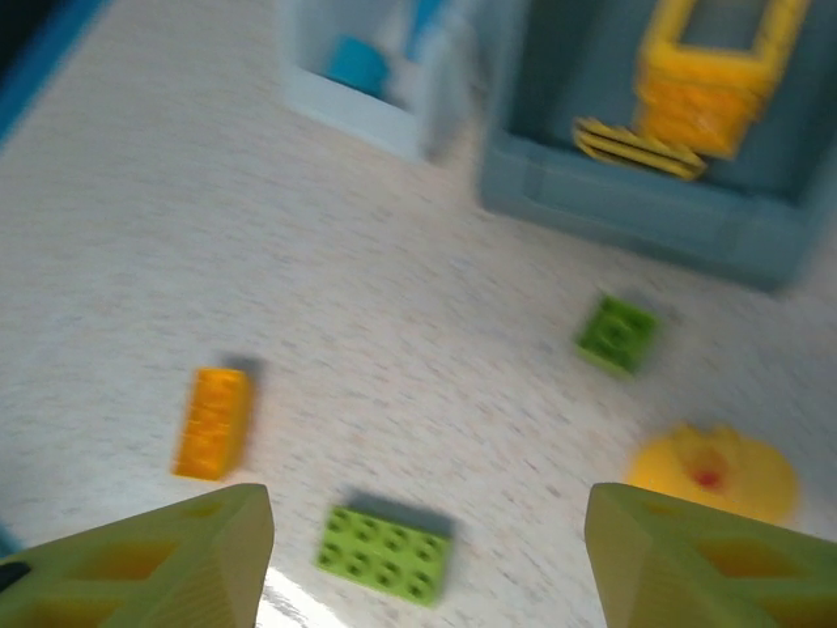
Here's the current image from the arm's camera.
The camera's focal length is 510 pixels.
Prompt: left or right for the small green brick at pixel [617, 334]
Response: right

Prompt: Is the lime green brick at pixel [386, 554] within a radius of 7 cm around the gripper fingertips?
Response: no

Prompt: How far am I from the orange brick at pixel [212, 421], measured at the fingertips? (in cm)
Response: 24

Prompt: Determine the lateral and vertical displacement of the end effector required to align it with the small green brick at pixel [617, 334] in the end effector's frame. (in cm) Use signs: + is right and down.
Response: 10, 5

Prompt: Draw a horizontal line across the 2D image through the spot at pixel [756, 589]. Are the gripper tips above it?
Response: yes

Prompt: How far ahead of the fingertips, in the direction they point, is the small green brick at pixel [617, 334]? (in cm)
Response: 15

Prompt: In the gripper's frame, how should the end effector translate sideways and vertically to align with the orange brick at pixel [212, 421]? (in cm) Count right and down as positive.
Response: -12, 11

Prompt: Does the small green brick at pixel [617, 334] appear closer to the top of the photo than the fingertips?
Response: yes

